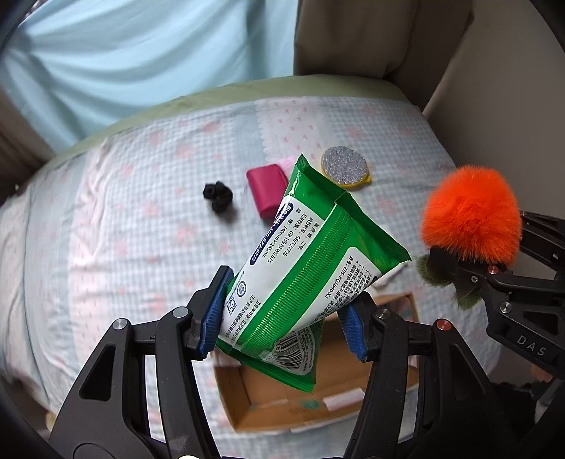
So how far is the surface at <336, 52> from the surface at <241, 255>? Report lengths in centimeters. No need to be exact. 66 centimetres
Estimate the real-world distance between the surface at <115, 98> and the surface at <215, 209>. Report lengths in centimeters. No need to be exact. 78 centimetres
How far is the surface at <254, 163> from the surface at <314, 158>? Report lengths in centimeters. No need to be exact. 14 centimetres
